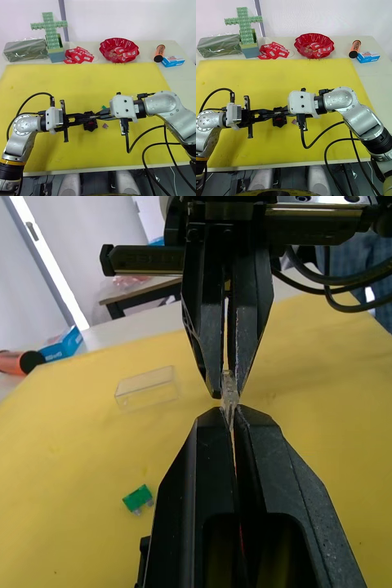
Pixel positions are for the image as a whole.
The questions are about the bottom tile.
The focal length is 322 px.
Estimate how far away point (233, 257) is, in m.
0.126
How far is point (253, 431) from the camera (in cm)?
7.5
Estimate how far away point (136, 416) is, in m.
0.322
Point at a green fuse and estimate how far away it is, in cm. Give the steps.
Pixel: (138, 501)
Opposite edges: (127, 508), (151, 492)
Apparent size = √((151 − 127)² + (508 − 492)²) = 29 px
Actual size ≈ 1.9 cm
Depth = focal length × actual size / apparent size = 322 × 1.9 / 29 = 21.1 cm
